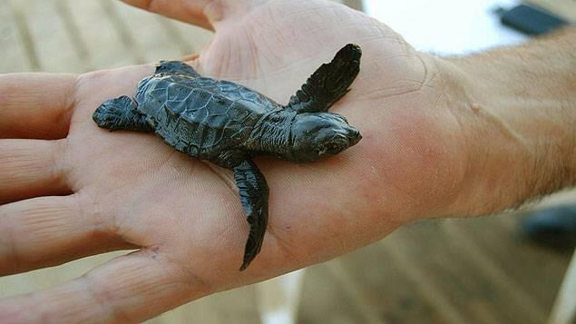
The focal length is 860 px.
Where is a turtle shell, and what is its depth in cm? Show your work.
Position in the image: (200, 112)
Endpoints: (135, 99), (280, 108)
Size in pixels = √((280 − 135)² + (108 − 99)²) = 145 px
Physical size ≈ 4.0 cm
Depth = focal length × physical size / size in pixels = 860 × 4.0 / 145 = 23.7 cm
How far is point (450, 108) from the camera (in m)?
0.242
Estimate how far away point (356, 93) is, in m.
0.243
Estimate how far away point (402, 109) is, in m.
0.237
